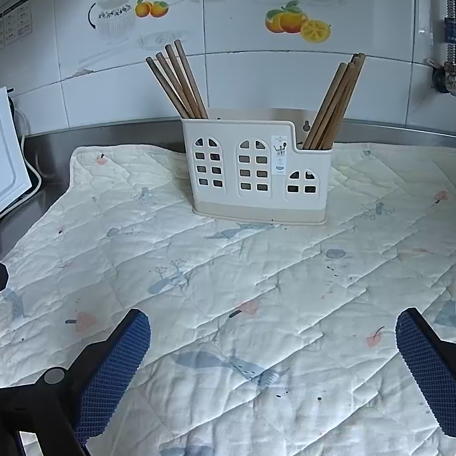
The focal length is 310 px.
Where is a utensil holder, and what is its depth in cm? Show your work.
Position in the image: (247, 169)
Opposite edges: (188, 166), (330, 166)
Span in pixels = 330 - 188 = 142 px
Physical span ≈ 18.8 cm
Depth = focal length · physical span / span in pixels = 310 · 18.8 / 142 = 41.0 cm
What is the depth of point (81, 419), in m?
0.055
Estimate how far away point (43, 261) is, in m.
0.342
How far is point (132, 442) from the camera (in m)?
0.173
